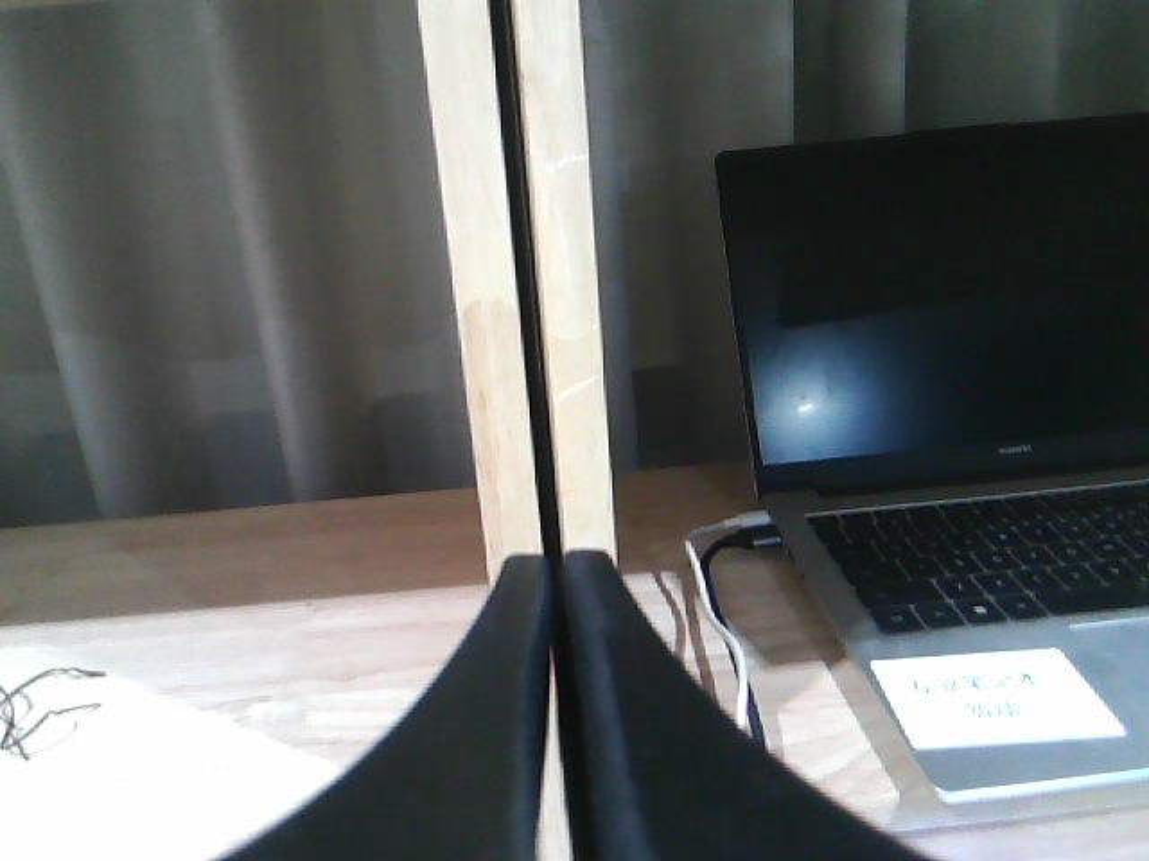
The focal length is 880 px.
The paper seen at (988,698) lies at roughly 14 in from the camera.
